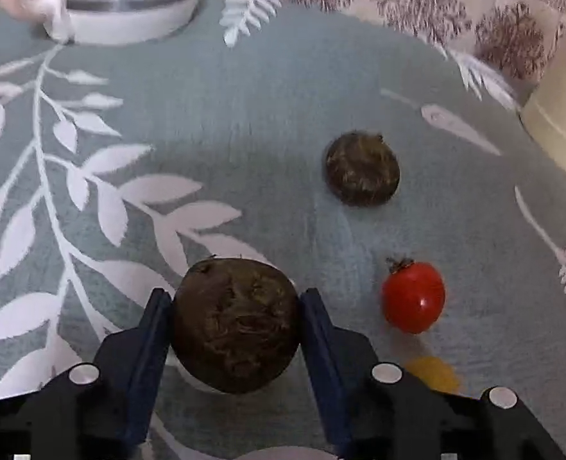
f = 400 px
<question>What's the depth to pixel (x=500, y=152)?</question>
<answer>29.2 centimeters</answer>
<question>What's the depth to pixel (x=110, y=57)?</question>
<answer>25.3 centimeters</answer>
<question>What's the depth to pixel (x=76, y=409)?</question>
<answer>6.4 centimeters</answer>
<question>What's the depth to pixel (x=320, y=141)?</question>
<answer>23.6 centimeters</answer>
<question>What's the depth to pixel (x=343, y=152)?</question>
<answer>20.1 centimeters</answer>
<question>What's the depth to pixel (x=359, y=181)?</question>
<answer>19.7 centimeters</answer>
